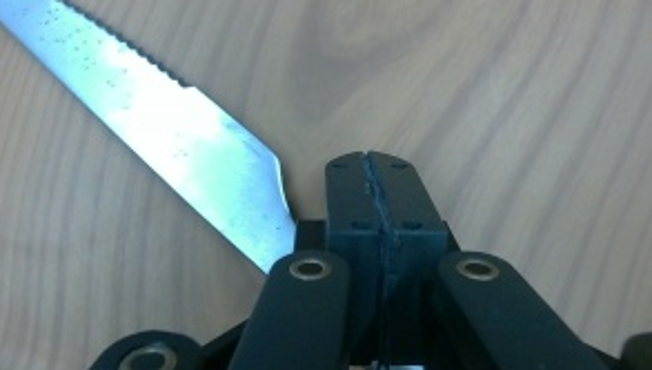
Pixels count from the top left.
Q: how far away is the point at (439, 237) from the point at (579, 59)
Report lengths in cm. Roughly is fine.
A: 7
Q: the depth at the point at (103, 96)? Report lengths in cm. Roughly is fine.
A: 11
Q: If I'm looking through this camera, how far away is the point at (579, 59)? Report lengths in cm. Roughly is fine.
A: 11
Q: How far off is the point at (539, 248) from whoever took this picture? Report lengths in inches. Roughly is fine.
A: 4
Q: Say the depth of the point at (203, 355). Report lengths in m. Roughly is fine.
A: 0.06
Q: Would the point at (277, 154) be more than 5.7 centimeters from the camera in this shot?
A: Yep.
